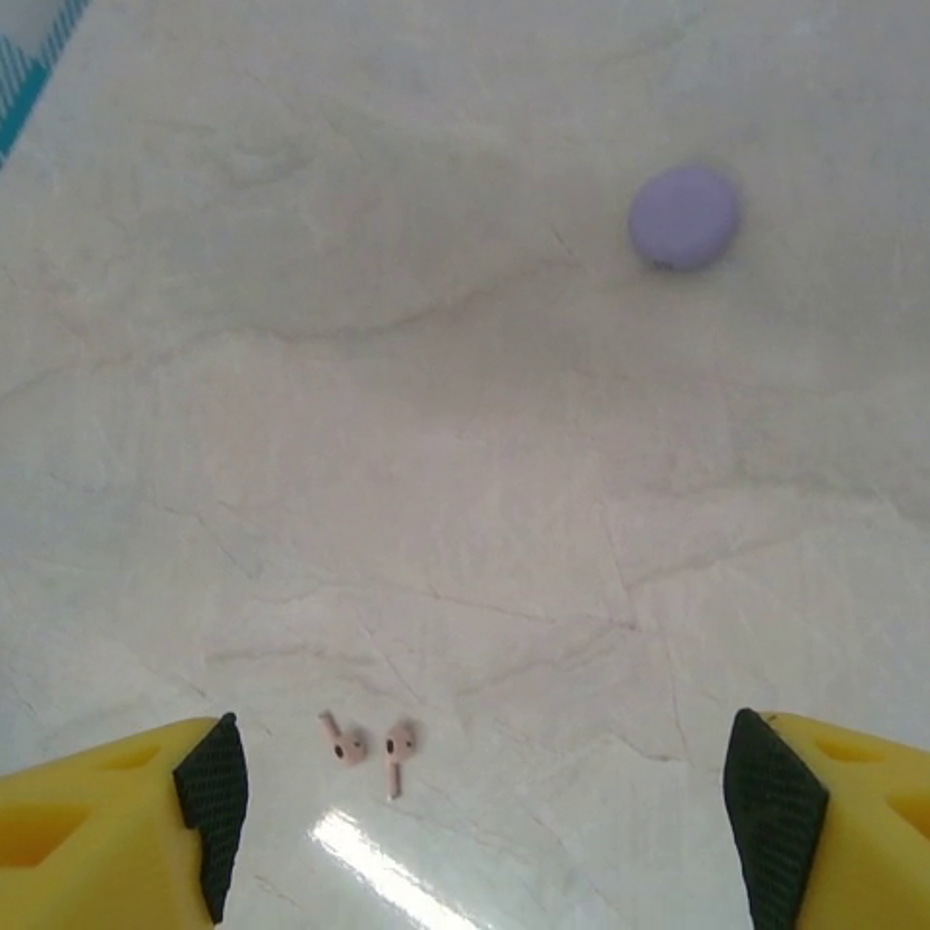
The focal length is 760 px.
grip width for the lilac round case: 0.05 m.
